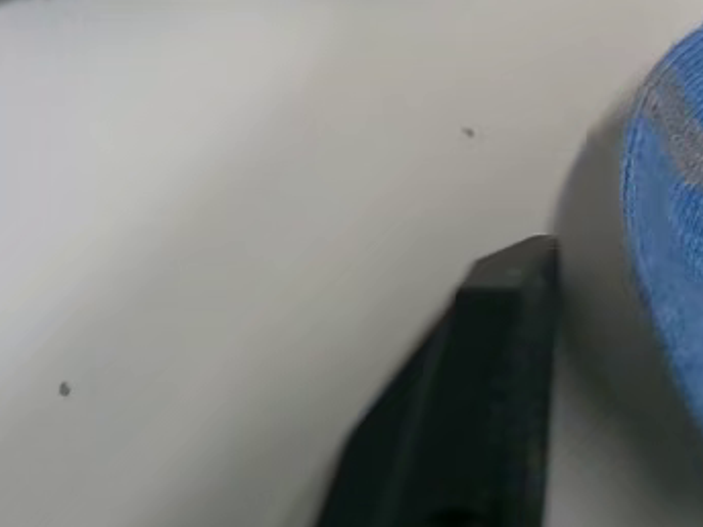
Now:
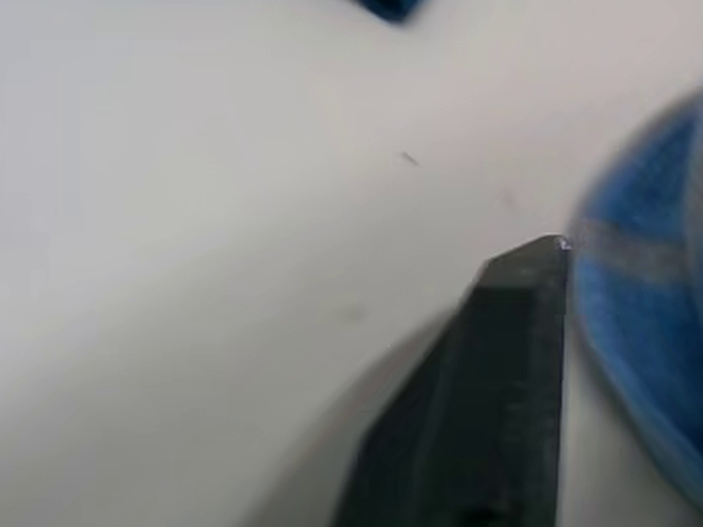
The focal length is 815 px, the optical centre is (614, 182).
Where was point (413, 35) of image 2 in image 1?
out of view
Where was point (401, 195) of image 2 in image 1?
[478, 183]
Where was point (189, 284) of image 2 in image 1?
[299, 368]
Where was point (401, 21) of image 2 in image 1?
out of view
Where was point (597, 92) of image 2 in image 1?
out of view
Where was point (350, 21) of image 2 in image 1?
out of view
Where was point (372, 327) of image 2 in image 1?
hidden
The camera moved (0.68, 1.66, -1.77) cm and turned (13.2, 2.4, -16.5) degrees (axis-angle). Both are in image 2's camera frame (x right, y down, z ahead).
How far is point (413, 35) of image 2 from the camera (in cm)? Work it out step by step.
Same point in image 1: out of view, so can't triangulate
Estimated depth ~ 14.4 cm
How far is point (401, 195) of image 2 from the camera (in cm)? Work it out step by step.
Same point in image 1: (478, 183)
Lens distortion: small
With the camera's turn undone = (478, 183) rotated by (-13.2, -2.4, 16.5) degrees = (418, 327)
Disparity in y = 327 - 195 = 132 px
Pixels from centre = 327 - 182 = 145 px
Depth = (focal length * move down - pixels from centre * move ahead) / disparity = (815 * 1.66 - 145 * (-1.77)) / 132 = (1352.9 - (-256.65)) / 132 = 1609.55 / 132 = 12.2 cm
